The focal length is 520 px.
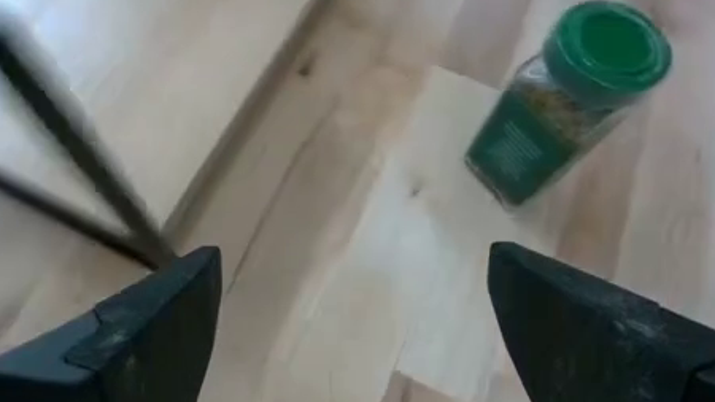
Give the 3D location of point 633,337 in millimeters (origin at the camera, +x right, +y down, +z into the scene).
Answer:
(35, 17, 70)

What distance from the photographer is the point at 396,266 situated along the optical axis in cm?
27.6

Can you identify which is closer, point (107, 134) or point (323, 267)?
point (107, 134)

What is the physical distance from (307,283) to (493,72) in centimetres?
18.3

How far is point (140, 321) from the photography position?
6.8 cm

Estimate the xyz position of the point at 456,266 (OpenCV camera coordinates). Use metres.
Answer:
(0.051, 0.034, 0.280)

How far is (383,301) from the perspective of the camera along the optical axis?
0.27 metres

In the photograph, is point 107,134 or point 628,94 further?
point 107,134

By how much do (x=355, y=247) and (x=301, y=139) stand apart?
0.238 feet

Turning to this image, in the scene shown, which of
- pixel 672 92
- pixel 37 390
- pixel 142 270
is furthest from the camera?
pixel 672 92

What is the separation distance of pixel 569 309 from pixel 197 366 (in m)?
0.06

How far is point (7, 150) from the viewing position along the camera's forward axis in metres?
0.22

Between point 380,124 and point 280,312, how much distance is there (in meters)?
0.13

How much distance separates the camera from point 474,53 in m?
0.34

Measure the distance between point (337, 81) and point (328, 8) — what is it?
62mm

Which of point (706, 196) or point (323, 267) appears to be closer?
point (323, 267)

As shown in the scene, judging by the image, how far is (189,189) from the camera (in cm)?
23.4

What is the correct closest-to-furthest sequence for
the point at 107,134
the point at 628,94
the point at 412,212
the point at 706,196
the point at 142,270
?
the point at 628,94
the point at 107,134
the point at 142,270
the point at 412,212
the point at 706,196

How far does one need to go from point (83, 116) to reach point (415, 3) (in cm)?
23.1

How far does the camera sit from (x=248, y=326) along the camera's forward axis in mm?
253

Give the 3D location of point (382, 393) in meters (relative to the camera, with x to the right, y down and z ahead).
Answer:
(0.011, 0.090, 0.249)

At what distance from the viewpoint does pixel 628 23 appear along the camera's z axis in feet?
0.69

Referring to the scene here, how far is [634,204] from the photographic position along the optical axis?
0.31m
